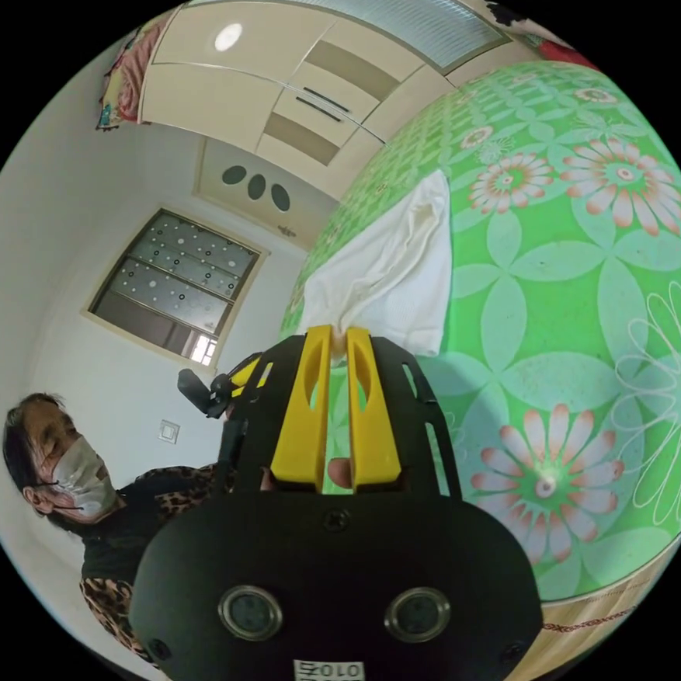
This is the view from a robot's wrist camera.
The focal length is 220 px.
more distant of the surface at <279, 246> / the surface at <344, 204>: surface at <279, 246>
the surface at <473, 197> distance from lens (m): 0.18
depth of the surface at <226, 347> (m): 1.93
camera-nearest of the surface at <474, 347> and the surface at <197, 425>: surface at <474, 347>
